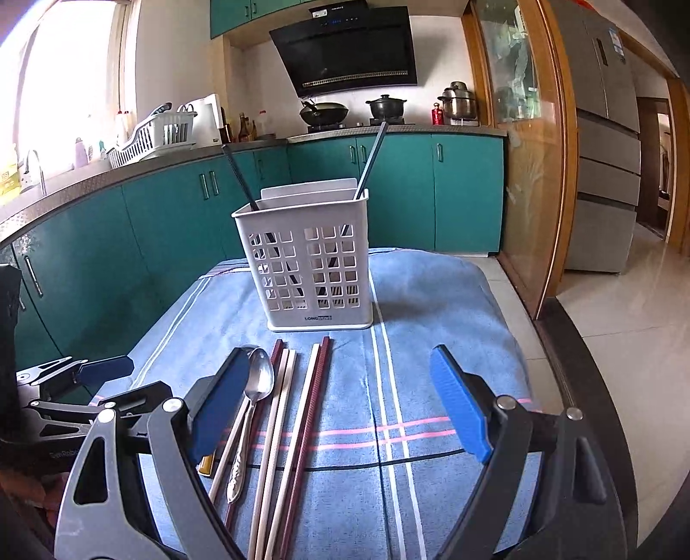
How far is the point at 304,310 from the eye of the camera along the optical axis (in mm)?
314

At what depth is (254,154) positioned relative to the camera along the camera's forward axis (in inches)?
44.01

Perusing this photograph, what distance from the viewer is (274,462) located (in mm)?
175

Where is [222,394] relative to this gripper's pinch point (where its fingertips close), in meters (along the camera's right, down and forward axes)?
(-0.045, 0.006, -0.044)

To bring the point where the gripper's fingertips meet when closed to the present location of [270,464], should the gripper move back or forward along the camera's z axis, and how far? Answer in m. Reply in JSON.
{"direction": "forward", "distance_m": 0.043}

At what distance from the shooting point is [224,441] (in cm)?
19.4

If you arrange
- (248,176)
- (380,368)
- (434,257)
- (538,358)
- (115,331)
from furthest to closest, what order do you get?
(248,176), (538,358), (115,331), (434,257), (380,368)

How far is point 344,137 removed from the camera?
1.321m

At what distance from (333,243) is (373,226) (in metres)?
1.326

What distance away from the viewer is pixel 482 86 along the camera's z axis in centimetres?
127.1

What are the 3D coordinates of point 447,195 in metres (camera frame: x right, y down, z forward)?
(0.594, -0.471, 1.350)

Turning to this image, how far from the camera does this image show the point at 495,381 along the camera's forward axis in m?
0.216

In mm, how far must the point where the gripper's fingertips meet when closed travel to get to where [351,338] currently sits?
179

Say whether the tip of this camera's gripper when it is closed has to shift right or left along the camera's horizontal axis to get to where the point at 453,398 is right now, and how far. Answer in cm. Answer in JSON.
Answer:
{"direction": "right", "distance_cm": 4.1}

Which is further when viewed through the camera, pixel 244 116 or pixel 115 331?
pixel 244 116

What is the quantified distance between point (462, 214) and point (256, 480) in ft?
5.031

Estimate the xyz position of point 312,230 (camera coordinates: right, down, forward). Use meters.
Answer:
(-0.028, -0.049, 0.261)

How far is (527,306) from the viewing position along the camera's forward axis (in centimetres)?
100.0

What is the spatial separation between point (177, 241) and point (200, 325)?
52.8cm

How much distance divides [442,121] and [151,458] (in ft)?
6.703

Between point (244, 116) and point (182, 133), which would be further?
point (244, 116)

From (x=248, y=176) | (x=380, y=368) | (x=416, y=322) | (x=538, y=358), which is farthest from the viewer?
(x=248, y=176)

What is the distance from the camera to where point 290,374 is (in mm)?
263

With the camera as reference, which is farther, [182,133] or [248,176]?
[248,176]

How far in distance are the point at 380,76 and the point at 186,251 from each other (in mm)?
1650

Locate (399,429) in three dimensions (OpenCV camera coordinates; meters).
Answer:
(0.049, 0.125, 0.194)

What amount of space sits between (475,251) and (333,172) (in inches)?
37.94
